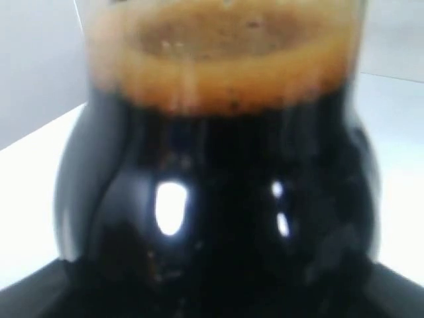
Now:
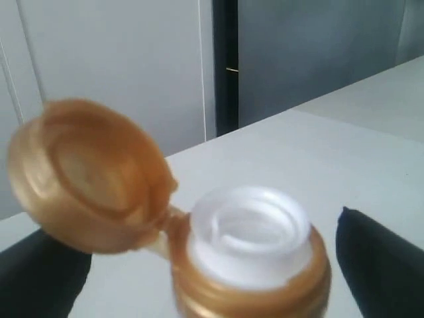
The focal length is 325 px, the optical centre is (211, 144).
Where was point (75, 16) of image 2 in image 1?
out of view
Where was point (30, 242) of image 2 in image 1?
on the gripper
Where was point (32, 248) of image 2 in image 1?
on the gripper
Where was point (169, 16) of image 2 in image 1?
out of view
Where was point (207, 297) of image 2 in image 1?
moved
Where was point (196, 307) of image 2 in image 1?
moved
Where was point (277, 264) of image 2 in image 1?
moved
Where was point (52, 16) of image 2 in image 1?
out of view
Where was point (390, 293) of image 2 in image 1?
on the gripper
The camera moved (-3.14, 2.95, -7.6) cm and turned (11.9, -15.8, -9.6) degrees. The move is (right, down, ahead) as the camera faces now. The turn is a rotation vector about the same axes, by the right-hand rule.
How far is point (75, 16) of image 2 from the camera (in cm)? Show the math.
In image 1: out of view, so can't triangulate
Estimated depth: about 86.1 cm
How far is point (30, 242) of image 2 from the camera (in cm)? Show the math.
In image 1: it moves with the camera, so can't triangulate
Estimated depth: about 9.0 cm
